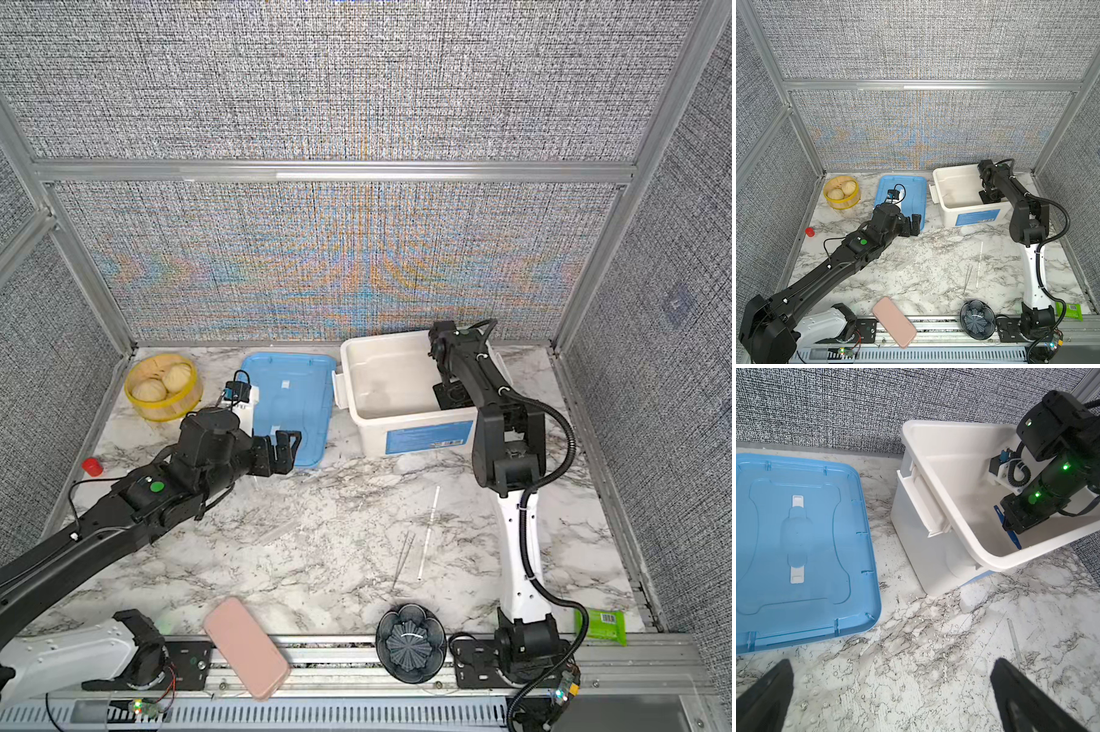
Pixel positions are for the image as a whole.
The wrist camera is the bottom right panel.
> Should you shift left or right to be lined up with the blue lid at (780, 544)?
Confirmed: left.
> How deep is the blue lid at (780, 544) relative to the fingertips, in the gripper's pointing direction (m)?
0.242m along the approach axis.
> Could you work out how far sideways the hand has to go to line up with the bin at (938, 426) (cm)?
7.7cm right.
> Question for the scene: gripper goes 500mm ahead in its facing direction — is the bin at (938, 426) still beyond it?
no
